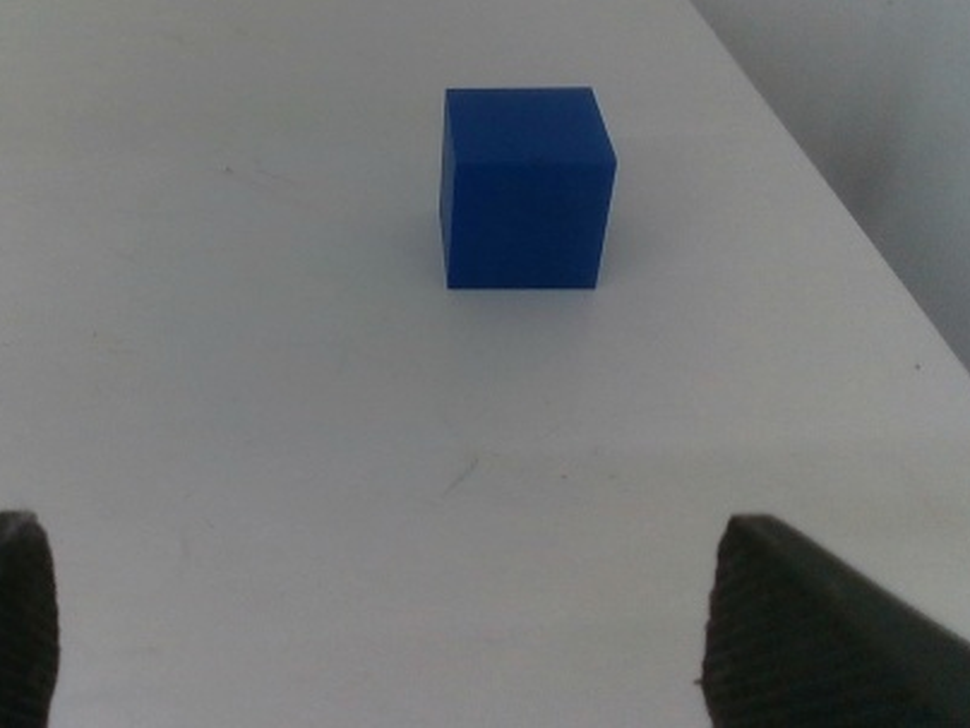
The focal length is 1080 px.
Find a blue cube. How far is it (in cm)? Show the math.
Position in the image: (527, 188)
Edges: (528, 90), (528, 289)
Apparent size = 289 - 90 = 199 px
Physical size ~ 6.9 cm
Distance = focal length * physical size / apparent size = 1080 * 6.9 / 199 = 37.4 cm
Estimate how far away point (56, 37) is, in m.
0.53
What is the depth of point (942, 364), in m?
0.34
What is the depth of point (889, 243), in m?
0.62
